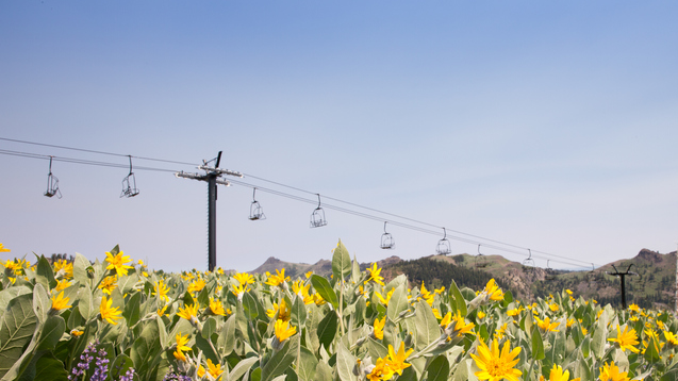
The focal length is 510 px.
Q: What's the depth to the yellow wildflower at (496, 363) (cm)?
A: around 73.1 cm
